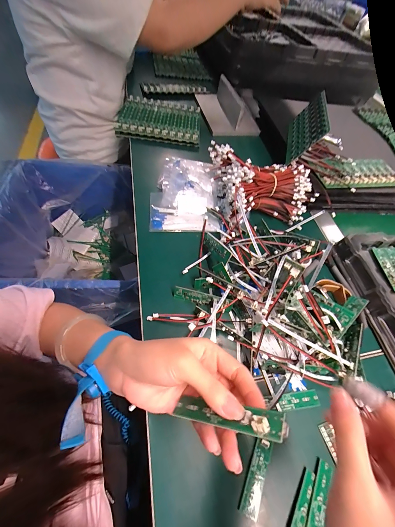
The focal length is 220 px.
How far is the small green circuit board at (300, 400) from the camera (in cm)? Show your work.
Endpoints: (276, 404), (318, 397)
Physical size ≈ 5.1 cm
Apparent size = √((318 − 276)² + (404 − 397)²) = 43 px
Distance = focal length × physical size / apparent size = 220 × 5.1 / 43 = 26.1 cm
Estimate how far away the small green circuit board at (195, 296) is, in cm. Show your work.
Endpoints: (173, 290), (212, 301)
Physical size ≈ 5.7 cm
Apparent size = √((212 − 173)² + (301 − 290)²) = 41 px
Distance = focal length × physical size / apparent size = 220 × 5.7 / 41 = 30.6 cm
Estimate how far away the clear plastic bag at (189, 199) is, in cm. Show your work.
Endpoints: (185, 158), (185, 232)
Physical size ≈ 13.5 cm
Apparent size = 232 − 158 = 74 px
Distance = focal length × physical size / apparent size = 220 × 13.5 / 74 = 40.1 cm
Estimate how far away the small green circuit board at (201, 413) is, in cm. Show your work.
Endpoints: (178, 401), (288, 429)
Physical size ≈ 7.9 cm
Apparent size = √((288 − 178)² + (429 − 401)²) = 114 px
Distance = focal length × physical size / apparent size = 220 × 7.9 / 114 = 15.2 cm
